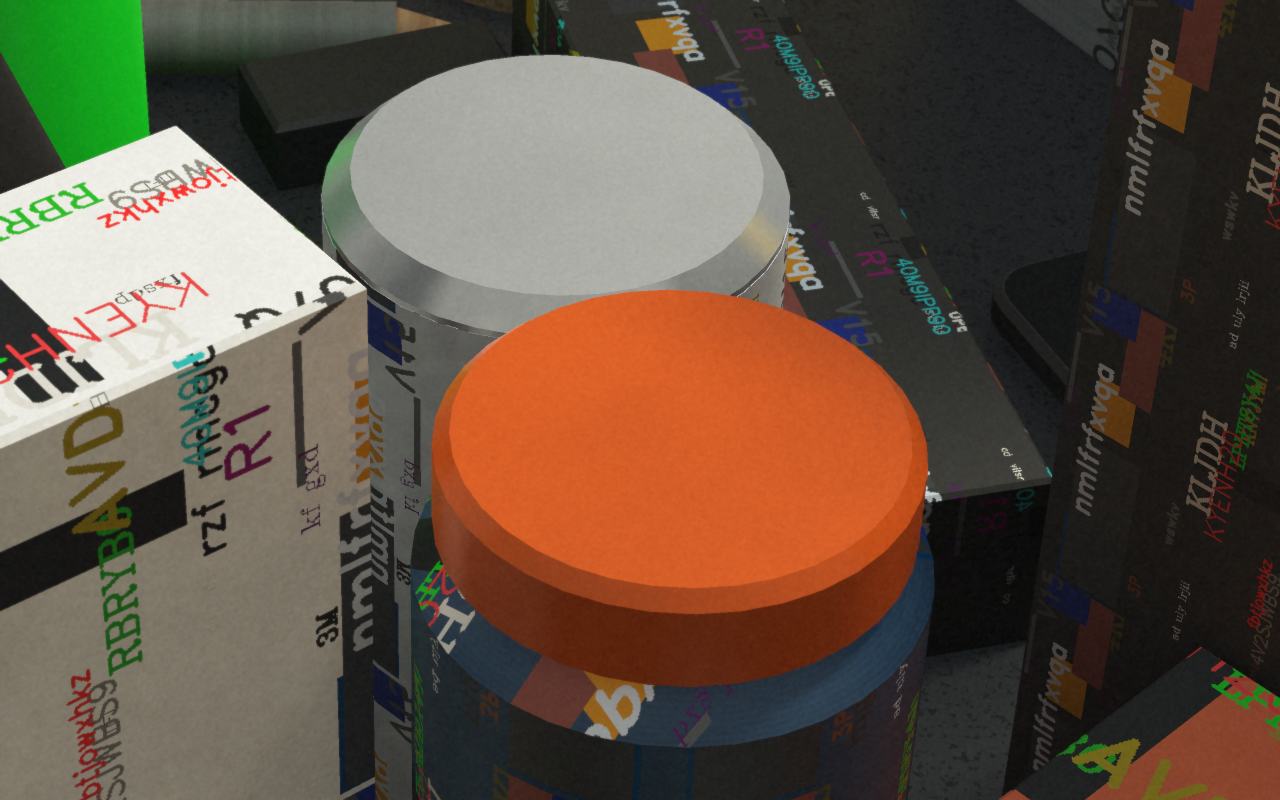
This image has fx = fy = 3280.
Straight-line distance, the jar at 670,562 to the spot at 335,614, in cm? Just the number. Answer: 3.9
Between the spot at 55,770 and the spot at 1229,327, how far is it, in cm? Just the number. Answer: 16.9
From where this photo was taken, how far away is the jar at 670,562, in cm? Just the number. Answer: 36.0
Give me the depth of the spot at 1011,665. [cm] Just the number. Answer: 56.3
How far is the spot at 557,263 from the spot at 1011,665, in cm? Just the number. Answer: 15.5
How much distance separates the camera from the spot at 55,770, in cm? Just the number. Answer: 35.3
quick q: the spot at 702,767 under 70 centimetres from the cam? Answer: yes
